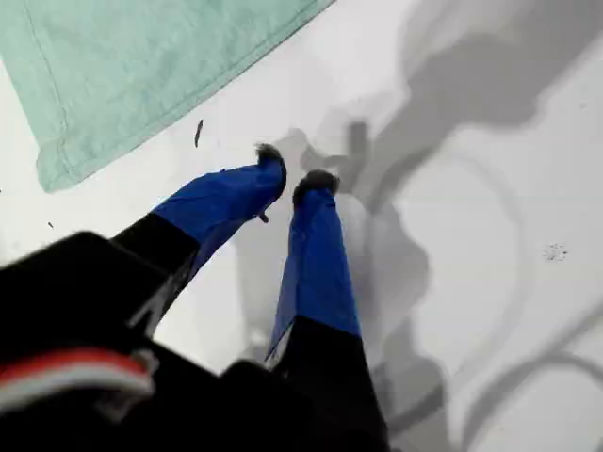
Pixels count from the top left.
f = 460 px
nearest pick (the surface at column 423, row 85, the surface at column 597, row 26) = surface at column 597, row 26
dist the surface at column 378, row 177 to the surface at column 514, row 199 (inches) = 2
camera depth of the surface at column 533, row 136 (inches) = 6
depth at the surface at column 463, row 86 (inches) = 6
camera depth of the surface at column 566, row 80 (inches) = 5
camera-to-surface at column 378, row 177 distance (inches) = 7
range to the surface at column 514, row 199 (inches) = 6
